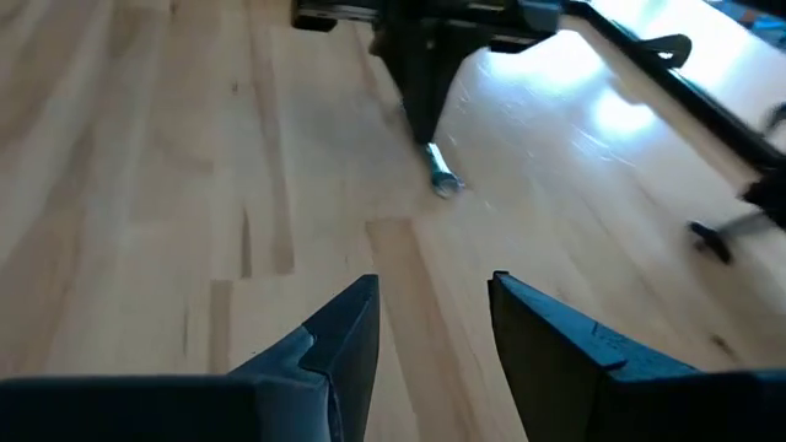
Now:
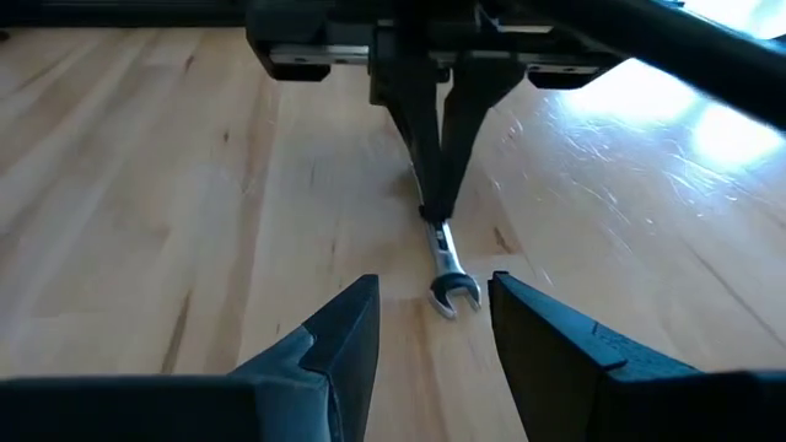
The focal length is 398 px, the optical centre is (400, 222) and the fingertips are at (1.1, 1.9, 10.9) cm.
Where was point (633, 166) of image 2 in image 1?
[546, 132]
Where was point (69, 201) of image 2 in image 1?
[117, 137]
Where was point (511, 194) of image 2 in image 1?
[464, 148]
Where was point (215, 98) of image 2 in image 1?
[213, 48]
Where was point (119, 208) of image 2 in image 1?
[164, 143]
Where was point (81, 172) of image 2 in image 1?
[116, 112]
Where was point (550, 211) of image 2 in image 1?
[491, 161]
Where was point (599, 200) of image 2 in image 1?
[523, 157]
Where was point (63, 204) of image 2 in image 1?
[112, 139]
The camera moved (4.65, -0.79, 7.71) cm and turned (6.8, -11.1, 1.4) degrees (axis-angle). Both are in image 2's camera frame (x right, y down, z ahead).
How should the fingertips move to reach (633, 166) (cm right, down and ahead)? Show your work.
Match in image 1: (546, 132)
Lens distortion: small
Corrected for the turn = (546, 132) rotated by (-6.8, 11.1, -1.4) degrees = (635, 170)
Parallax in y = 170 - 166 = 4 px, too small to triangulate
Depth ≈ 25.6 cm
Right of the camera = (x - centre x) × depth / focal length = (633 - 400) × 25.6 / 398 = 15.0 cm
Down from the camera = (y - centre y) × depth / focal length = (166 - 222) × 25.6 / 398 = -3.6 cm
Offset = (right, down, depth) - fingertips = (15.0, -3.6, 25.6) - (1.1, 1.9, 10.9) = (13.9, -5.5, 14.7) cm
Would closing now pinch that exact spot? no
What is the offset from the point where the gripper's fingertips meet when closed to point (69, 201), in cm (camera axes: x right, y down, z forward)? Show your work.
Match in image 1: (117, 137)
Lens distortion: small
Corrected for the turn = (117, 137) rotated by (-6.8, 11.1, -1.4) degrees = (222, 197)
Parallax in x = 222 - 69 = 153 px
Pixels from centre = 222 - 400 = -178 px
Depth = (focal length × move right - pixels from centre × move ahead) / parallax = (398 × 4.65 - (-178) × 7.71) / 153 = (1850.7 - (-1372.38)) / 153 = 3223.08 / 153 = 21.1 cm
Right of the camera ≈ -17.8 cm
Down from the camera ≈ -1.1 cm
Offset = (right, down, depth) - fingertips = (-17.8, -1.1, 21.1) - (1.1, 1.9, 10.9) = (-18.9, -3.0, 10.2) cm
Would closing now pinch that exact spot? no
